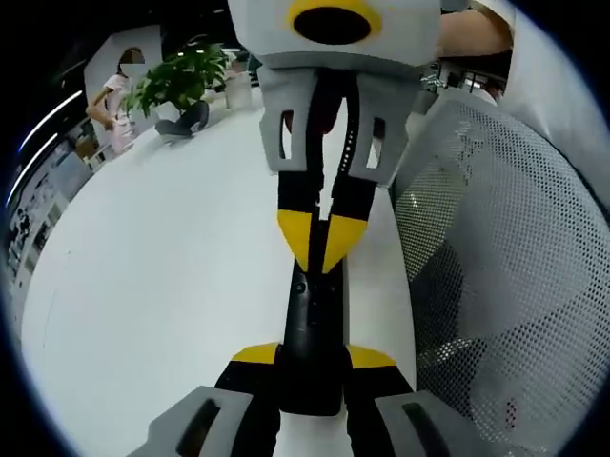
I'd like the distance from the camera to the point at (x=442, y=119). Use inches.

Somewhere near 6.7 in.

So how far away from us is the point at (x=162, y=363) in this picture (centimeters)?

About 10.9 cm from the camera.

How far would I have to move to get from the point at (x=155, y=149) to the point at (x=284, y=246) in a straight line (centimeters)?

Roughly 55.8 cm in a straight line.

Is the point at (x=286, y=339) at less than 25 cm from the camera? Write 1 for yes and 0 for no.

1

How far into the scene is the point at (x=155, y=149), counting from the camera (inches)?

I'd say 15.6 in.

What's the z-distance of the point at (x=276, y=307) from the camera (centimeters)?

14.9 cm or so.

